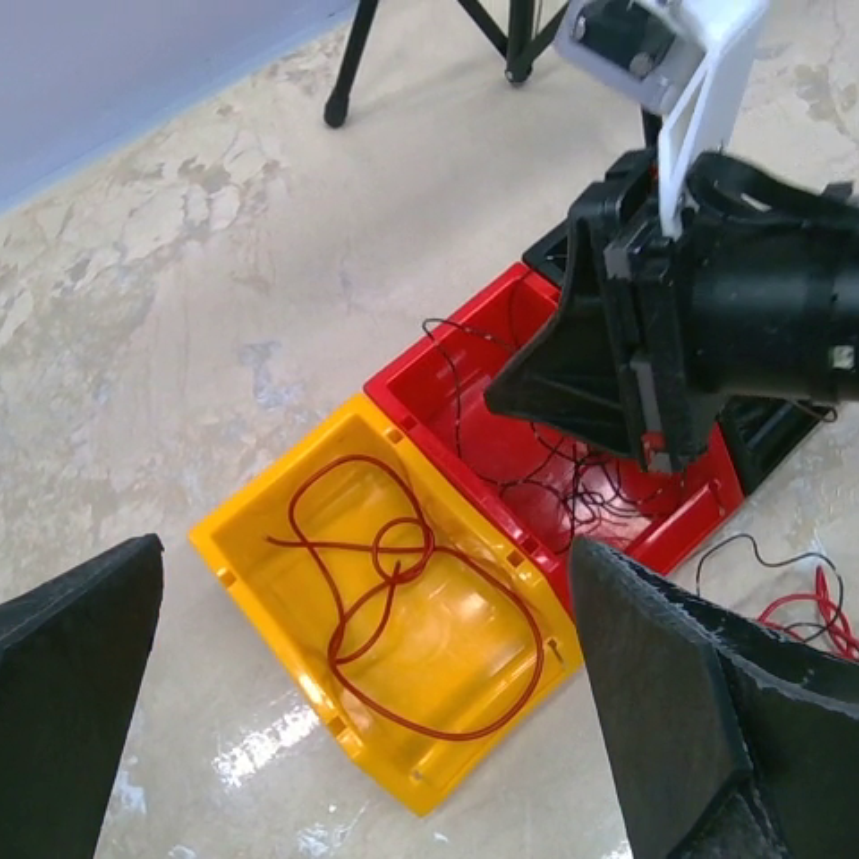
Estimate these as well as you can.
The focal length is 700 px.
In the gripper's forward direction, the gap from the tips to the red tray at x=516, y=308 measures 25.3 centimetres.
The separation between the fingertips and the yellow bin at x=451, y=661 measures 26.6 centimetres.
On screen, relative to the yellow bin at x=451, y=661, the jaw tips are higher.
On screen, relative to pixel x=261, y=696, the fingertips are higher.
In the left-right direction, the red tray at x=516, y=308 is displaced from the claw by 7.8 centimetres right.
